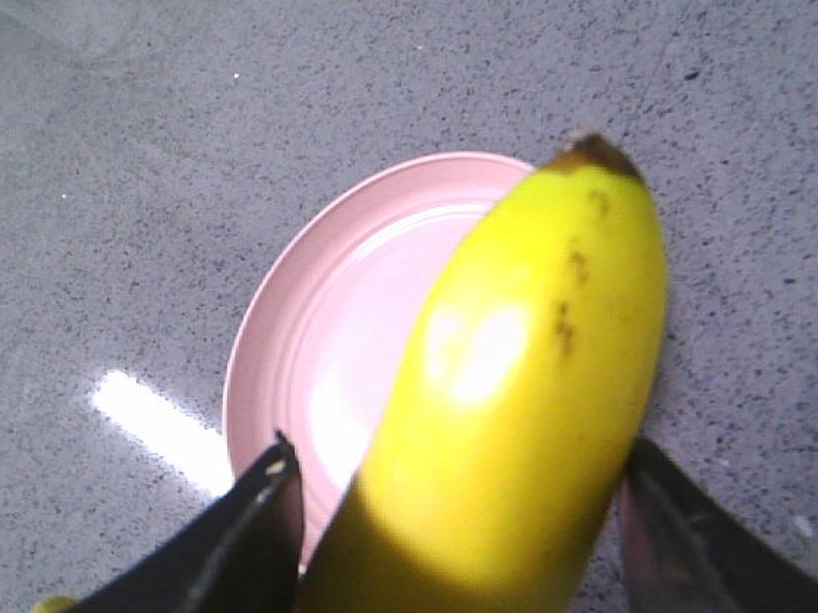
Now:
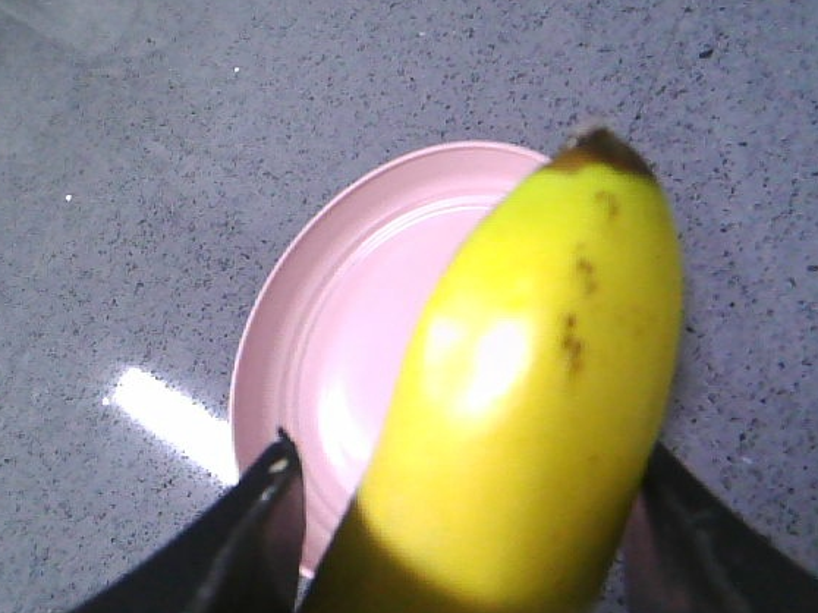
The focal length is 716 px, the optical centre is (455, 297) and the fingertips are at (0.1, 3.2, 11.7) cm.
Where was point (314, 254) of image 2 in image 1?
[309, 257]
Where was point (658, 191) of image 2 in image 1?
[646, 193]
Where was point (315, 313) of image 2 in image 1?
[310, 314]
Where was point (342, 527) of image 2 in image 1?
[342, 507]
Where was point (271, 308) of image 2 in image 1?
[266, 309]
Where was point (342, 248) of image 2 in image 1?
[337, 252]
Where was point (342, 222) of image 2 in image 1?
[338, 226]
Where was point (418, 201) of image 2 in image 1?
[413, 208]
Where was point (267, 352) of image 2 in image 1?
[261, 352]
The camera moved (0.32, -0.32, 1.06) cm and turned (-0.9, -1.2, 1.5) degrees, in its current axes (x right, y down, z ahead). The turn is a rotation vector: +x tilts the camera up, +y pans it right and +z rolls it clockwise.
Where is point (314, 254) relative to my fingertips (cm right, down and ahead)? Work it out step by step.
Match in image 1: (309, 257)
Lens distortion: small
Without the rotation = (309, 257) rotated by (0.9, 1.2, -1.5) degrees = (323, 250)
Disparity in x = 323 - 314 = 9 px, too small to triangulate
Depth by eye ≈ 36.6 cm
Right of the camera = (x - centre x) · depth / focal length = (314 - 455) · 36.6 / 716 = -7.2 cm
Down from the camera = (y - centre y) · depth / focal length = (254 - 297) · 36.6 / 716 = -2.2 cm
Offset = (right, down, depth) - fingertips = (-7.2, -2.2, 36.6) - (0.1, 3.2, 11.7) = (-7.3, -5.4, 24.9) cm
Would closing now pinch that exact spot? no
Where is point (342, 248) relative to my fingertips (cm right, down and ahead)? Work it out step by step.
Match in image 1: (337, 252)
Lens distortion: small
Without the rotation = (337, 252) rotated by (0.9, 1.2, -1.5) degrees = (351, 244)
Disparity in x = 351 - 342 = 9 px, too small to triangulate
Depth by eye ≈ 36.6 cm
Right of the camera = (x - centre x) · depth / focal length = (342 - 455) · 36.6 / 716 = -5.8 cm
Down from the camera = (y - centre y) · depth / focal length = (248 - 297) · 36.6 / 716 = -2.5 cm
Offset = (right, down, depth) - fingertips = (-5.8, -2.5, 36.6) - (0.1, 3.2, 11.7) = (-5.9, -5.7, 24.9) cm
Would closing now pinch that exact spot? no
